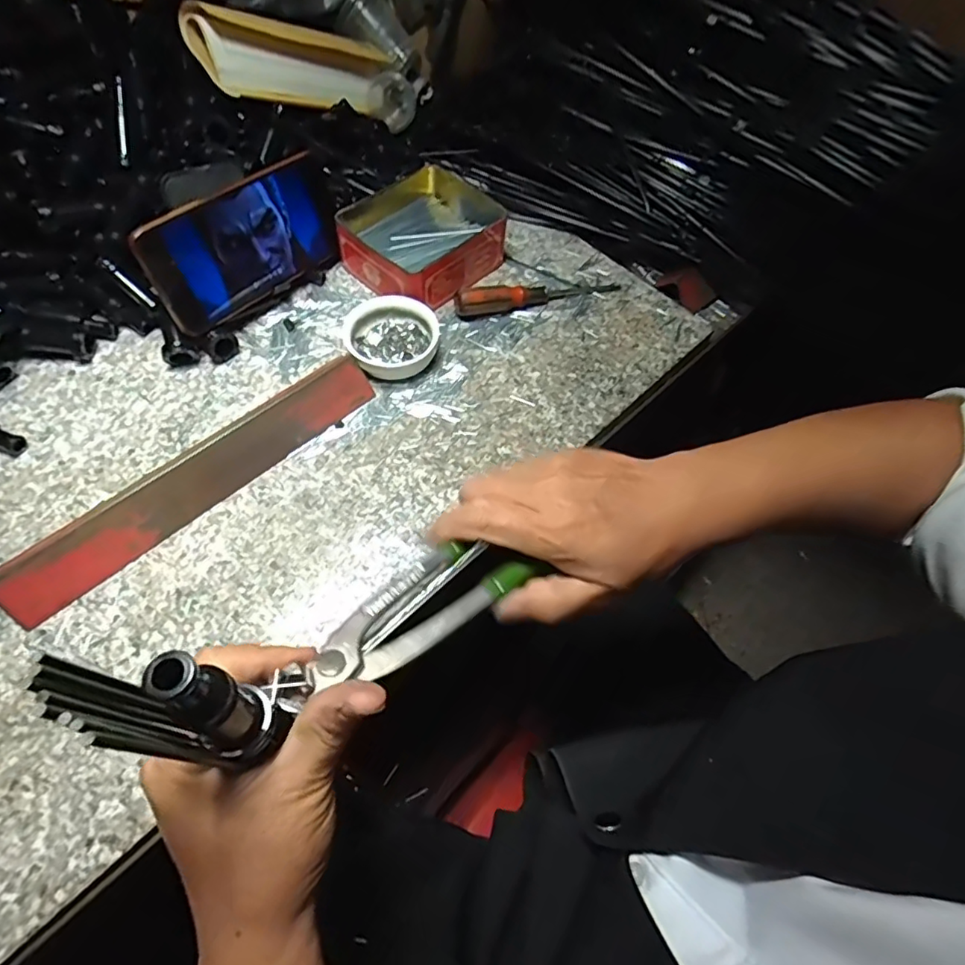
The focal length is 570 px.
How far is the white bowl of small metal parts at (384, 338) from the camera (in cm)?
43.9
